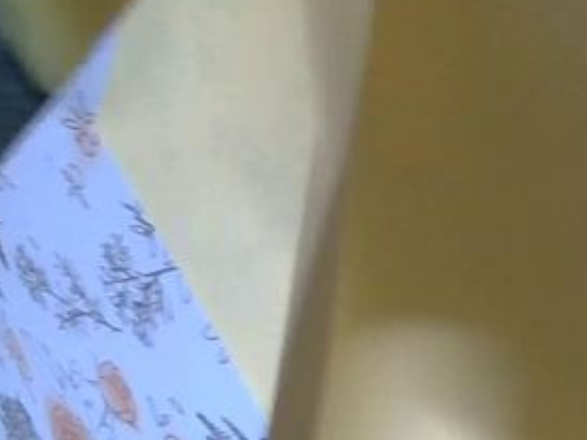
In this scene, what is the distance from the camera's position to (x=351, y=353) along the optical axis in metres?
0.12

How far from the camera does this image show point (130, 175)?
154 millimetres

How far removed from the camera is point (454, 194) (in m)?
0.09

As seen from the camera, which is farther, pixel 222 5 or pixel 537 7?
pixel 222 5

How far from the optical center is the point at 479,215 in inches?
3.61

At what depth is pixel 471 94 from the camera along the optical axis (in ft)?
0.28

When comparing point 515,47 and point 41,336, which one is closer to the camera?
point 515,47

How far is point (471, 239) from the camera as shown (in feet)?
0.31

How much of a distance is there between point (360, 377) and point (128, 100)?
0.209ft

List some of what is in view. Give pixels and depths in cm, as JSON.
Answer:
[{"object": "paper", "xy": [577, 132], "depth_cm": 7.9}]

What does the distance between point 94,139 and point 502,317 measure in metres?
0.10

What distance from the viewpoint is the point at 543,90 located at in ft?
0.26

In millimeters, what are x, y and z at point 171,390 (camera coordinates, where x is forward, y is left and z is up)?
(175, 26, -36)

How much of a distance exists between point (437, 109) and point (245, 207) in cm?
4.4

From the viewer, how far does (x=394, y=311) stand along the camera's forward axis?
0.354ft

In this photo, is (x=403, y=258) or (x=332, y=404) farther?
(x=332, y=404)

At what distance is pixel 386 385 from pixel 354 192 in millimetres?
28

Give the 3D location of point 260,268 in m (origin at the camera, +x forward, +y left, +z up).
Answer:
(0.130, 0.005, -0.008)
